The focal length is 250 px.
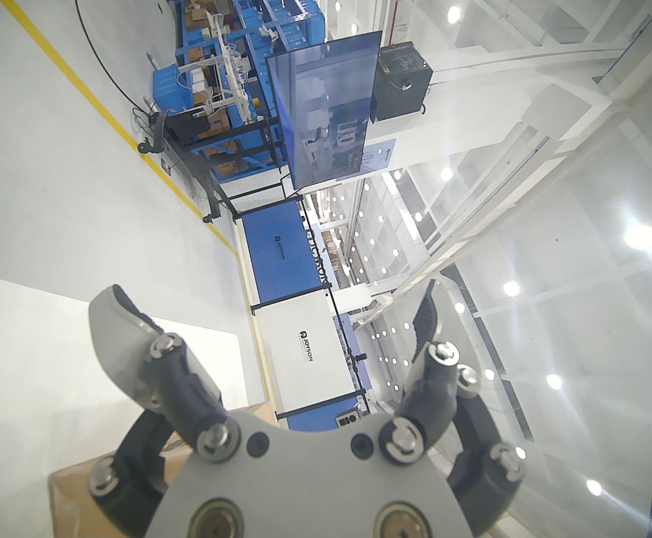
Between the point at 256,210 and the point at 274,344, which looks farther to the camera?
the point at 256,210

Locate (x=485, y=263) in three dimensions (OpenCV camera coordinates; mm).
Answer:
(3549, -200, 4868)

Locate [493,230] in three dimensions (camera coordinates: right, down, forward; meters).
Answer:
(3.493, -0.833, 4.555)

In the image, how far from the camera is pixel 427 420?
0.06m

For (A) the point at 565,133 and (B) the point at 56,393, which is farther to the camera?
(A) the point at 565,133

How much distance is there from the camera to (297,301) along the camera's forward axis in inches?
129.72

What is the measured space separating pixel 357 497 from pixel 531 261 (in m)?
5.46

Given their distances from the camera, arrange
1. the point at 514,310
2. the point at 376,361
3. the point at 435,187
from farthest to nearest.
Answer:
the point at 376,361 → the point at 435,187 → the point at 514,310

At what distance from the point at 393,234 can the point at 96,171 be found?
249.77 inches

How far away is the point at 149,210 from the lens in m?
1.62

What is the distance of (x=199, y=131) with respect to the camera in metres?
2.02

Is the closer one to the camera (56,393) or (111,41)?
(56,393)

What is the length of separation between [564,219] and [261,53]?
526.0 cm

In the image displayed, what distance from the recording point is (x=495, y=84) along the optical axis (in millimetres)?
3092

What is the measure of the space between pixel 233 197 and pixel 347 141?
67.26 inches

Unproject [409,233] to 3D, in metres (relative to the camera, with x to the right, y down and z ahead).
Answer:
(2.434, -0.988, 6.027)

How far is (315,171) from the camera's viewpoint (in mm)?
2793

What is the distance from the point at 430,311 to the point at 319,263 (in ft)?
11.07

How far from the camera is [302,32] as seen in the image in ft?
11.95

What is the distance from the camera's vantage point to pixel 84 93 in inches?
49.25

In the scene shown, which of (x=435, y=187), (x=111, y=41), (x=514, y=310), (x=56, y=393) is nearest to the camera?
(x=56, y=393)

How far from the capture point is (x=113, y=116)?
4.910 ft

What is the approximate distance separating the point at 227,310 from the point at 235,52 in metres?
2.38
